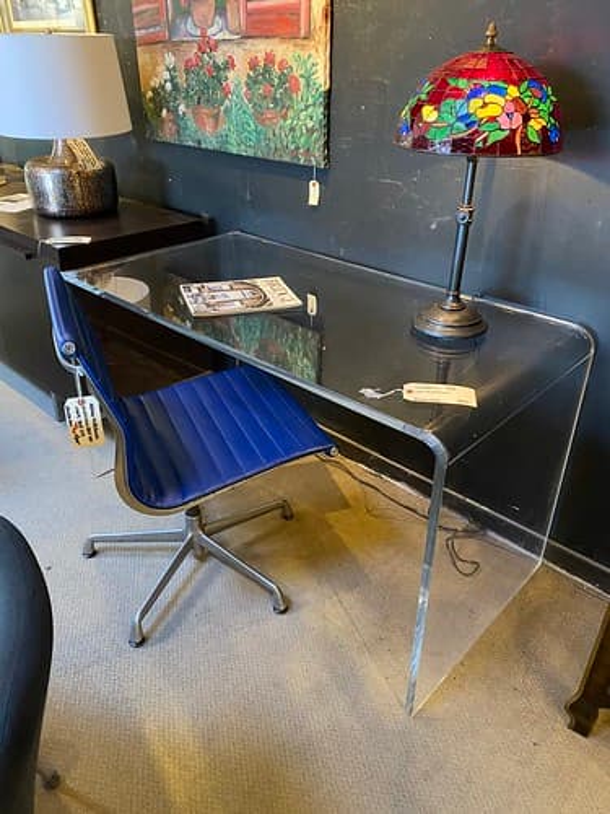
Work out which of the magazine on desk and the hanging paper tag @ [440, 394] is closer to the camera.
The hanging paper tag.
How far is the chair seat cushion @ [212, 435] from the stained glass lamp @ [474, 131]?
0.84 m.
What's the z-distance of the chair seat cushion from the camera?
2.01 m.
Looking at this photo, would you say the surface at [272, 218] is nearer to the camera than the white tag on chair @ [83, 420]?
No.
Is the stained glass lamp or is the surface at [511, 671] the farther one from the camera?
The surface at [511, 671].
